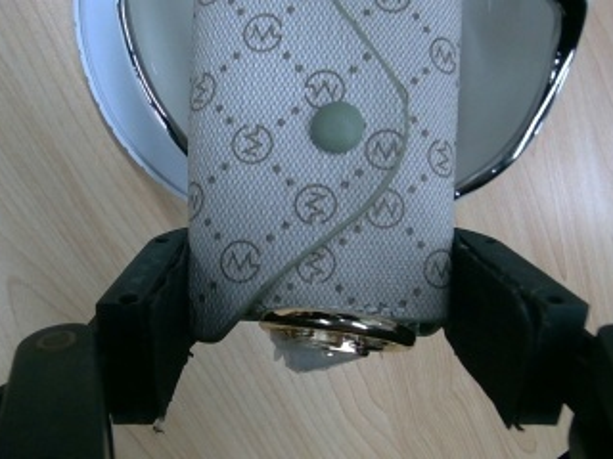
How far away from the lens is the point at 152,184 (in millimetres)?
185

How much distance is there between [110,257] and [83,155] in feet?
0.151

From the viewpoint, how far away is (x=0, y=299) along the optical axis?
0.172m

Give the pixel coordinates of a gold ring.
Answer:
(336,331)

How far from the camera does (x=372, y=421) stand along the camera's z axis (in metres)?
0.253

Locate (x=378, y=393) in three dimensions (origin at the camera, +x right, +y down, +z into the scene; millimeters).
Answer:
(42, 98, 251)

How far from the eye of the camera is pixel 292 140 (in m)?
0.082

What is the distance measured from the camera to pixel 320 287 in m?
0.084

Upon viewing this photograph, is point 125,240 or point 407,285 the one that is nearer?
point 407,285

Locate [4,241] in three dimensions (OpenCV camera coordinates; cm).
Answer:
(-12.8, 0.5, 16.9)

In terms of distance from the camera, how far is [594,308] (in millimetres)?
302

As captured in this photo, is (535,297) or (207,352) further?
(207,352)

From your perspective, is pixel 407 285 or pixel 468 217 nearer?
pixel 407 285

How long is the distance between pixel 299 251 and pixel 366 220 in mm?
15

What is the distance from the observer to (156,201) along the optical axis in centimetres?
18.7

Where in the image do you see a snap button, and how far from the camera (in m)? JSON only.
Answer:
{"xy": [336, 127], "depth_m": 0.081}

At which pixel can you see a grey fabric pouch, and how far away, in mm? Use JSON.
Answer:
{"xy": [320, 173], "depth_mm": 83}

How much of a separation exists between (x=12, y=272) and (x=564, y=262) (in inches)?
12.47

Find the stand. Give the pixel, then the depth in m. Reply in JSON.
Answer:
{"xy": [129, 123], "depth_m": 0.165}

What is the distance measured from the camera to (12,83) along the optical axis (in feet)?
0.524

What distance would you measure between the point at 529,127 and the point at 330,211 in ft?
0.236
